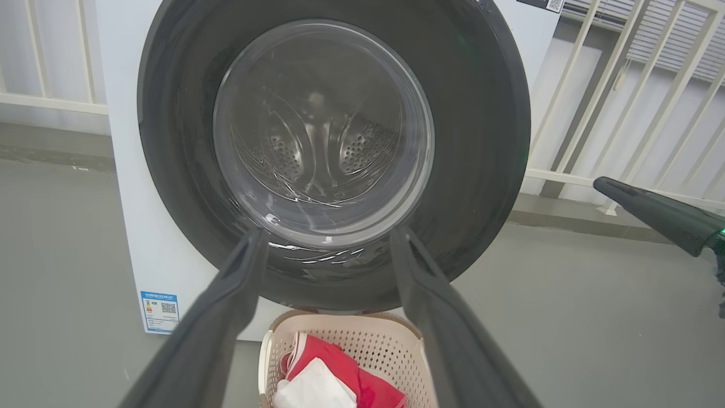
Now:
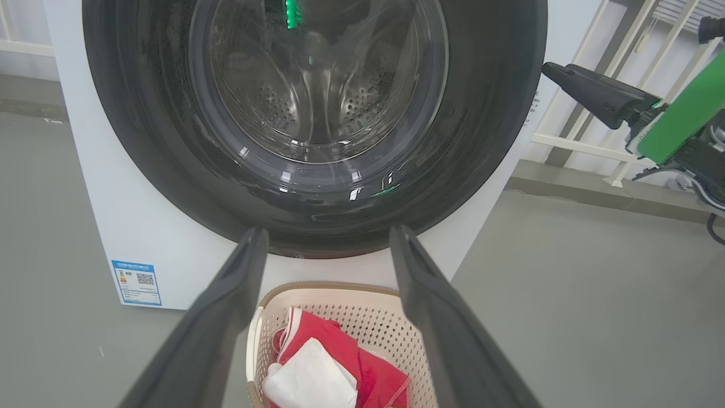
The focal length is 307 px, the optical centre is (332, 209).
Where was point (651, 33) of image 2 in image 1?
[627, 72]
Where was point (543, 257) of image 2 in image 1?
[539, 285]
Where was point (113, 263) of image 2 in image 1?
[142, 293]
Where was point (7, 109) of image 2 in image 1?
[39, 158]
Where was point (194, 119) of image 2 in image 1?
[217, 171]
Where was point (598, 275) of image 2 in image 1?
[594, 301]
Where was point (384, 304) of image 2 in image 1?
[383, 328]
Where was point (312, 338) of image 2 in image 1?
[316, 358]
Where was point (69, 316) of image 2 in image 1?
[97, 343]
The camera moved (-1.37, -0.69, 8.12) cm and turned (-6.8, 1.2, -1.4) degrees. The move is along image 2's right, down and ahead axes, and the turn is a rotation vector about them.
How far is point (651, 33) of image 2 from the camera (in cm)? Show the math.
In image 1: (627, 72)
Lens distortion: too large to triangulate
Depth ≈ 132.2 cm
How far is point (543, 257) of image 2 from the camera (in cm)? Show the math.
In image 1: (539, 285)
Lens distortion: small
Without the rotation = (539, 285) rotated by (6.8, -1.2, 1.4) degrees = (524, 251)
Parallax in x = 524 - 543 = -19 px
Pixels from centre = 524 - 332 = 192 px
Depth = (focal length × move right - pixels from centre × move ahead) / parallax = (307 × (-1.37) - 192 × 8.12) / (-19) = (-420.59 - 1559.04) / (-19) = -1979.63 / (-19) = 104.2 cm
